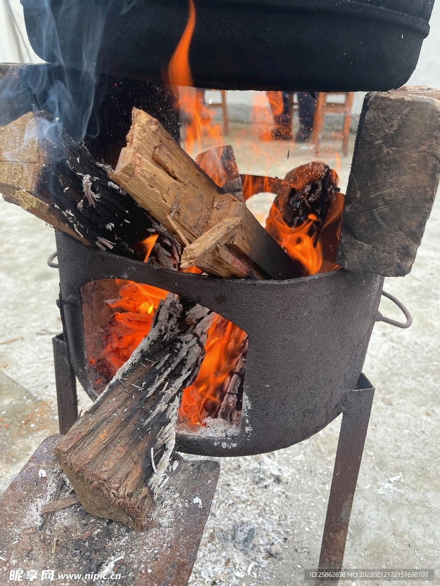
the stove leg at 65,385 depth (from camera) = 94.9 cm
the split wood log at 136,420 aperture needed = 9.6 cm
length (the metal stove body at 275,328) = 36.7 cm
